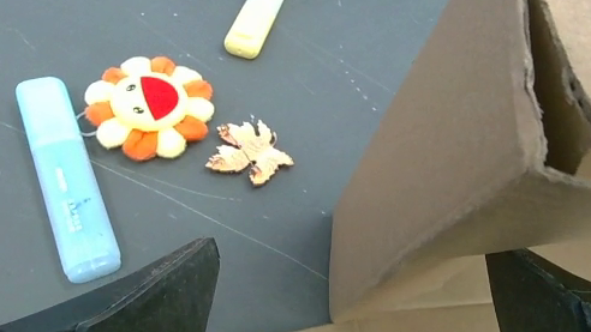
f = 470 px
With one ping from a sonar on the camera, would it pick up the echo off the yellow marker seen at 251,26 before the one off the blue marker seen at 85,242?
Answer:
no
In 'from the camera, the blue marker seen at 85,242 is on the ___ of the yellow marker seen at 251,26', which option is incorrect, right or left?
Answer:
right
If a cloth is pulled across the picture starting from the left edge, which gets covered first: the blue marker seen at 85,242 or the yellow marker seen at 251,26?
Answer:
the blue marker
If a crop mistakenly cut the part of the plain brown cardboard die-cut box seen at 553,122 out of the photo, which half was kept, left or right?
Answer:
left
